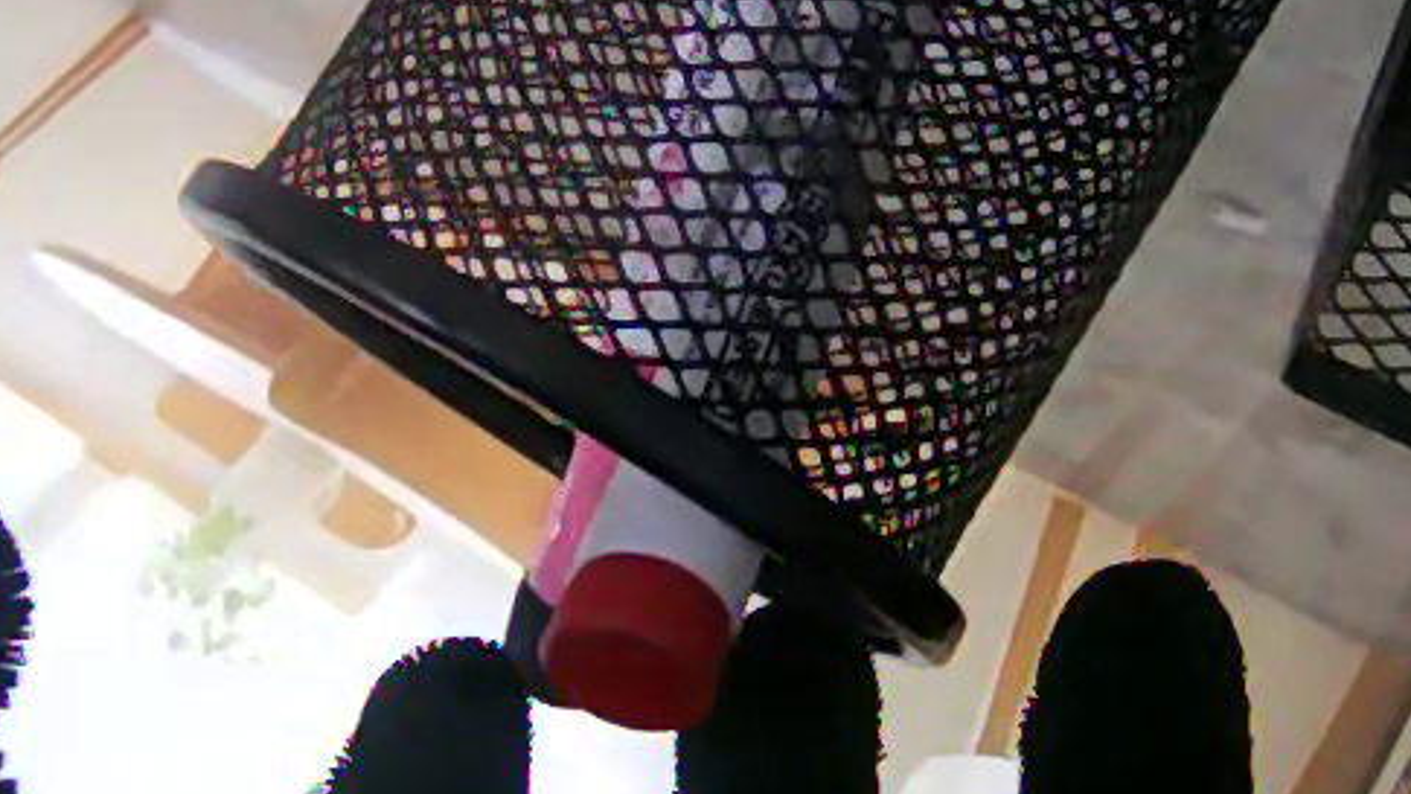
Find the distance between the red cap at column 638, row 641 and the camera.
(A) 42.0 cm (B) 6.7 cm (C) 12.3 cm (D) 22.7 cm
(C) 12.3 cm
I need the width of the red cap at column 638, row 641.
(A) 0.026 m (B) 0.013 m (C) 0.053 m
(B) 0.013 m
